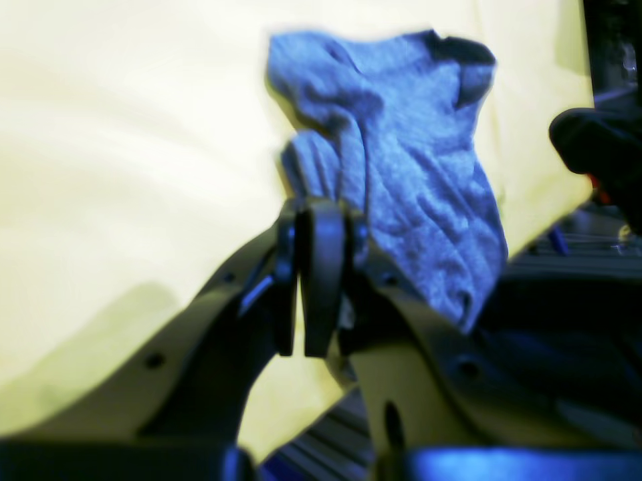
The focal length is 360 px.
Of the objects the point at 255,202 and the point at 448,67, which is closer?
the point at 255,202

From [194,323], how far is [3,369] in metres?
0.140

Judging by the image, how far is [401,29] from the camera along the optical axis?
310mm

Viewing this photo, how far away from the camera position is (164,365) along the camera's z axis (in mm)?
60

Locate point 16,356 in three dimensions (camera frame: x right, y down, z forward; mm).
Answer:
(-130, 50, 152)

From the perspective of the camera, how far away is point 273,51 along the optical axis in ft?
0.758

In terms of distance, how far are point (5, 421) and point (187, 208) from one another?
0.401 ft

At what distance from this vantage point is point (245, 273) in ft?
0.285

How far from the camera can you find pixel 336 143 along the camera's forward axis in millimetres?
243

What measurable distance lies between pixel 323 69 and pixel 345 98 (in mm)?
23

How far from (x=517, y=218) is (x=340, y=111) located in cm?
30.0

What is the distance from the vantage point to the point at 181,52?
0.195 m

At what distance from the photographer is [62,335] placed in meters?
0.162

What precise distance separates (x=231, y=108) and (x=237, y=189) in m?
0.048

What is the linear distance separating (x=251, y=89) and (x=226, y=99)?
0.063ft

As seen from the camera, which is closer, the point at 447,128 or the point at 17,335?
the point at 17,335

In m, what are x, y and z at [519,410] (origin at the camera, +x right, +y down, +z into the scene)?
(0.029, 0.025, 0.053)

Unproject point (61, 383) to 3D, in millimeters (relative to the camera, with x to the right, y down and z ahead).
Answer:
(-118, 65, 162)

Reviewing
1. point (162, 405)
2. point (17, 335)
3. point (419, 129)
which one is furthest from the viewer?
point (419, 129)

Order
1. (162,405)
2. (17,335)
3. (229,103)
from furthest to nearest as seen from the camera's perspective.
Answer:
(229,103), (17,335), (162,405)

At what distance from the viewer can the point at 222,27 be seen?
0.210 metres

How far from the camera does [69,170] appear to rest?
16.4cm
